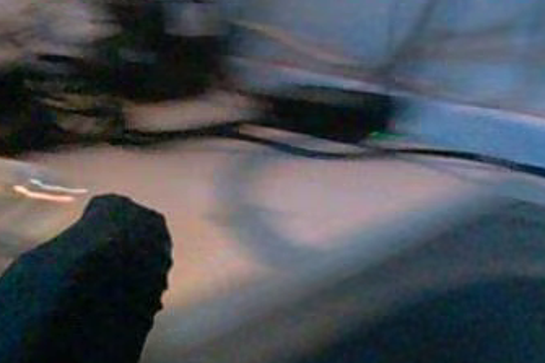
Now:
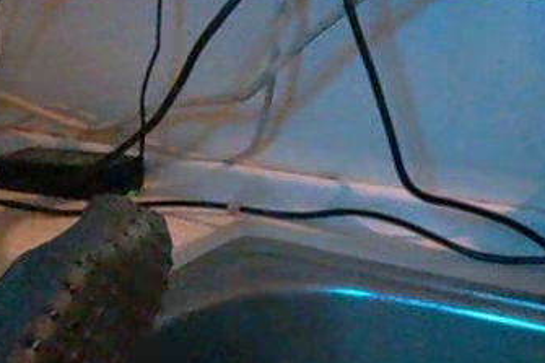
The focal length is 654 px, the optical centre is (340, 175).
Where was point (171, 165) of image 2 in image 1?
[422, 106]
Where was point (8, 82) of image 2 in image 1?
[271, 15]
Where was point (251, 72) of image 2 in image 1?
out of view
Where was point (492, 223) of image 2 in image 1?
out of view
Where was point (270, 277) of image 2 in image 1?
[527, 252]
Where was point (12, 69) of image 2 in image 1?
[274, 2]
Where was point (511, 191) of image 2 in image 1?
out of view
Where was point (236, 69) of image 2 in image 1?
out of view
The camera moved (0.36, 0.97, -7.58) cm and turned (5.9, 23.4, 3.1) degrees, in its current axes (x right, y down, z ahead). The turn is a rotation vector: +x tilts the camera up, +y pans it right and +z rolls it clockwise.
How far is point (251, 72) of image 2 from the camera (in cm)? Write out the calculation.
Match in image 1: out of view, so can't triangulate
Estimated depth ≈ 53.5 cm
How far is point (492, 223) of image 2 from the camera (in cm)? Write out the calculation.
Match in image 1: out of view, so can't triangulate
Estimated depth ≈ 47.2 cm
